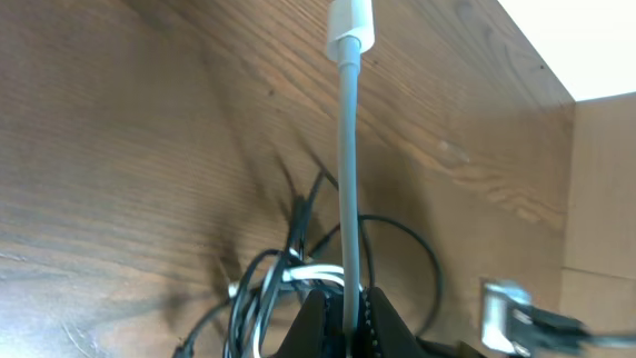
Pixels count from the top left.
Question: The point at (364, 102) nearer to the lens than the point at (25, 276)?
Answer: No

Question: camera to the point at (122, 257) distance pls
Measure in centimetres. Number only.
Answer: 26.2

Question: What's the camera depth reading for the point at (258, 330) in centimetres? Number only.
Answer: 30.1

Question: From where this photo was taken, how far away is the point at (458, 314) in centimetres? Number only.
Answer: 56.4

